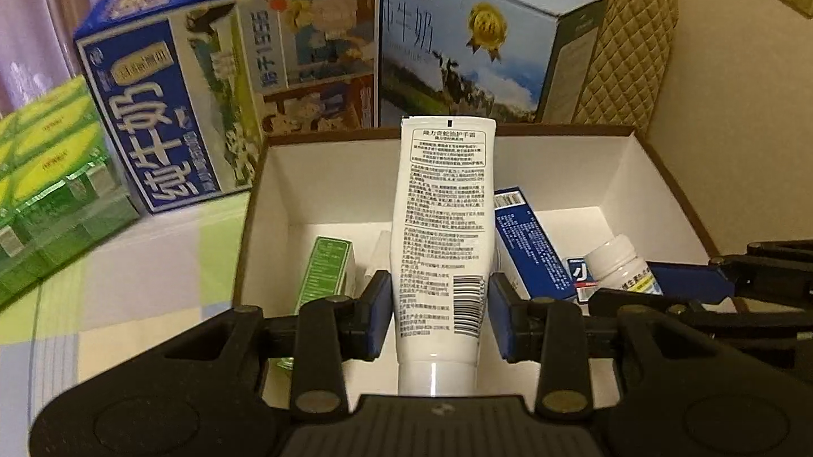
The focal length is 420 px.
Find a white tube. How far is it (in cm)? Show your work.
Location: (441, 246)
Edges: (390, 254), (491, 258)
Size in pixels = √((491 − 390)² + (258 − 254)²) = 101 px
Actual size ≈ 3.8 cm
Depth = focal length × actual size / size in pixels = 420 × 3.8 / 101 = 15.8 cm
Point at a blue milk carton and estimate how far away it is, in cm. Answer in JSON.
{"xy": [485, 34], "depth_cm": 39.7}
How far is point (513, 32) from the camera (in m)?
0.38
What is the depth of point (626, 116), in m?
0.79
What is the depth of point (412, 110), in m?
0.54
